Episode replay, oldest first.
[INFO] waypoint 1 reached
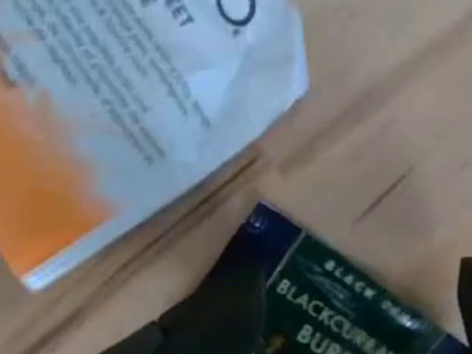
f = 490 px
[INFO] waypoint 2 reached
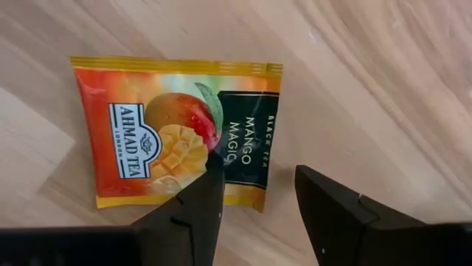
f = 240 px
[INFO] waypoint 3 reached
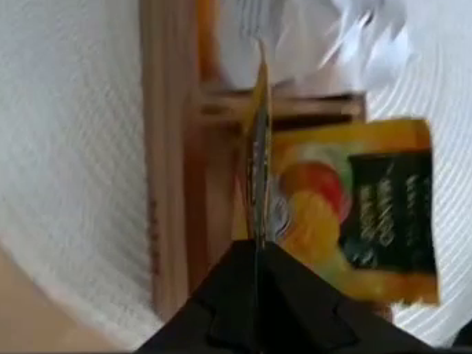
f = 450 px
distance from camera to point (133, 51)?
Estimated at 7.7 in.
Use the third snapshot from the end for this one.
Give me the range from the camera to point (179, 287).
Depth: 4.5 in.
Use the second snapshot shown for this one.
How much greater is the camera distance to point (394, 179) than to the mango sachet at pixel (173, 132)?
Point (394, 179) is farther by 1.6 in.
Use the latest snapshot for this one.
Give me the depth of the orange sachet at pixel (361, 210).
It's roughly 6.0 in from the lens.
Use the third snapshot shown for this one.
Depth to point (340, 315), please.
Roughly 2.7 in.
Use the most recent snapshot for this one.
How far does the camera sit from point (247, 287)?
It's about 3.1 in away.
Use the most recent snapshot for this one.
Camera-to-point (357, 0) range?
About 6.1 in.
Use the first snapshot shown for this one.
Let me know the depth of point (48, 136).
About 4.4 in from the camera.
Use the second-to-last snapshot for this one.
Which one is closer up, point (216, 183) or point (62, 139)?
Point (216, 183) is the nearer one.
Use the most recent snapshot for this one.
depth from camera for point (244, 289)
Its depth is about 3.0 in.
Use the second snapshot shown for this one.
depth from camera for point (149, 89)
Estimated at 3.5 in.
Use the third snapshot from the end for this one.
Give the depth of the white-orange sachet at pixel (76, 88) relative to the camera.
I'd say 4.4 in.
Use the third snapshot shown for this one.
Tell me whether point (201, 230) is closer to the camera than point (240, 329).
no
